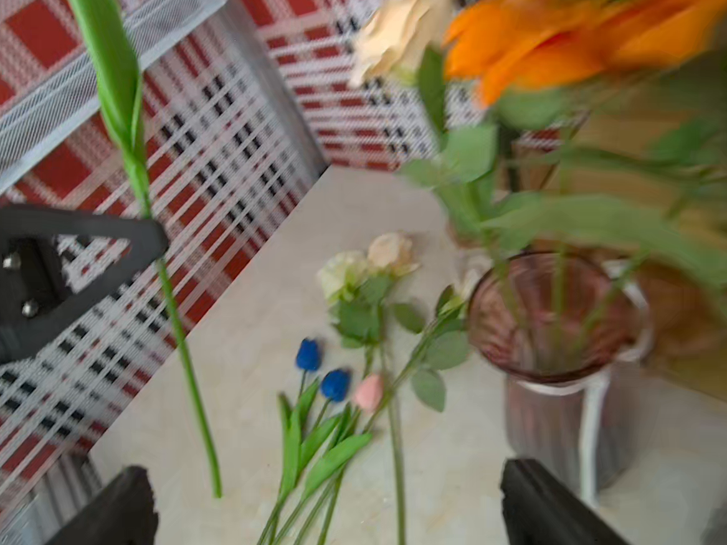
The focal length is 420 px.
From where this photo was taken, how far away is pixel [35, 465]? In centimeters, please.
Maybe 68.6 cm.
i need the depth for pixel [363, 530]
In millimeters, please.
Its depth is about 462 mm.
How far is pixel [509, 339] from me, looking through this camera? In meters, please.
I'd estimate 0.336 m.
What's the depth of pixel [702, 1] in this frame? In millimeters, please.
That's 81 mm.
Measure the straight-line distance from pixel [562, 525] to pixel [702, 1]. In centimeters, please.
My estimate is 9.2 cm.
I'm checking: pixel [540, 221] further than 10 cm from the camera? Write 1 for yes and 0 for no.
1
